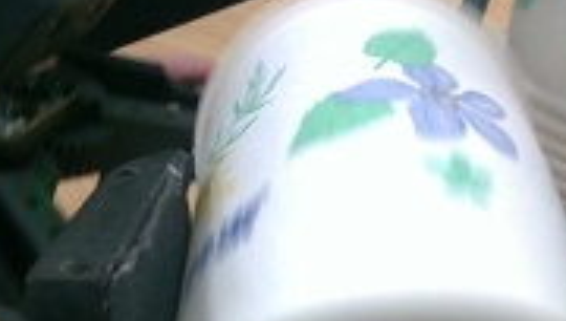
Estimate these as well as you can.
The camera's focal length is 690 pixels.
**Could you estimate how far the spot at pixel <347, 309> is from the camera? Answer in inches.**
2.5

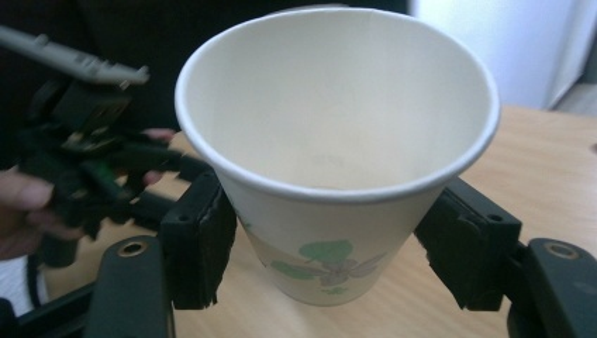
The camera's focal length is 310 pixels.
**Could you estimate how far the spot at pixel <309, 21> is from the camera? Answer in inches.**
3.4

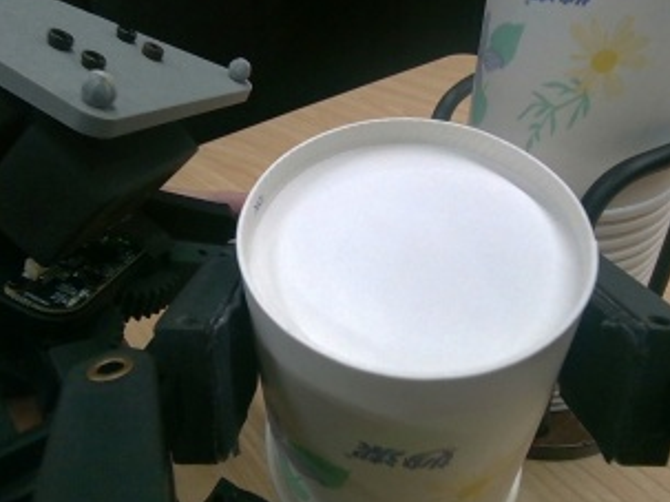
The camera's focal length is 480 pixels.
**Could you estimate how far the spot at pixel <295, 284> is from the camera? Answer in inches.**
2.8

